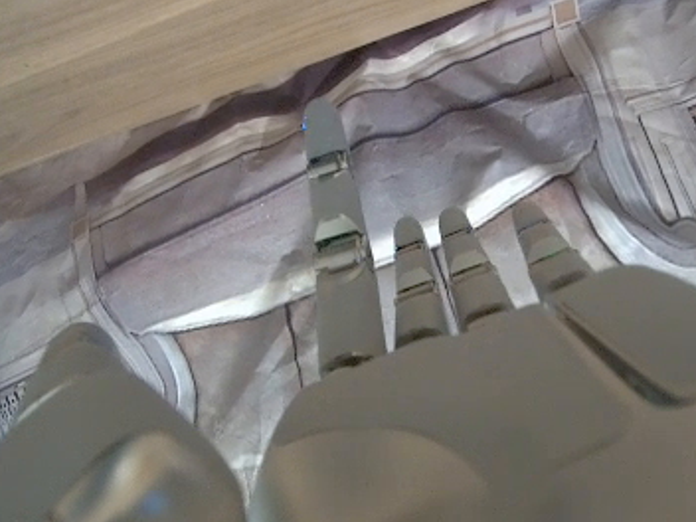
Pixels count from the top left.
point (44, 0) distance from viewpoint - 28.1cm
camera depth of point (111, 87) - 42.5cm
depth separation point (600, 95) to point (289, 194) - 8.9cm
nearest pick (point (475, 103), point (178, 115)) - Point (475, 103)
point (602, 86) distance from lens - 39.5cm
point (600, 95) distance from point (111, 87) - 45.7cm
